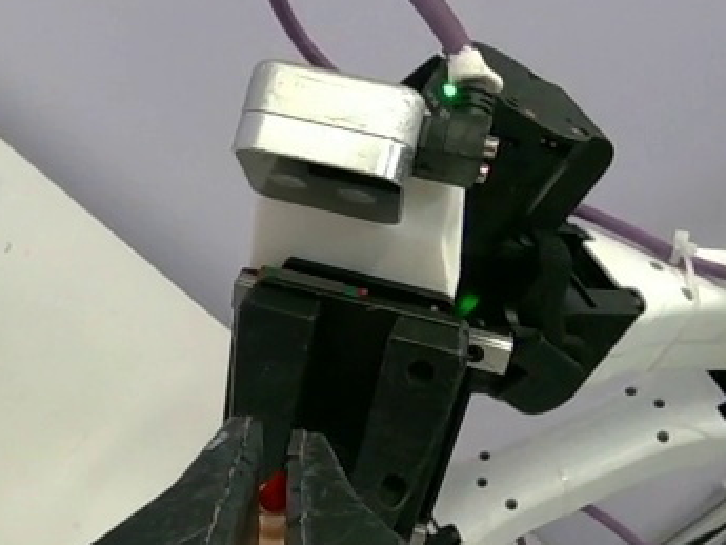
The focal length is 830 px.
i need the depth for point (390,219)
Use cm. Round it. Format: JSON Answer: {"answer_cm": 22}
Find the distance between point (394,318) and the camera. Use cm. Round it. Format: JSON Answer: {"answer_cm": 22}
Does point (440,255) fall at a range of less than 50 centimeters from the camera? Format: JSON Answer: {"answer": true}
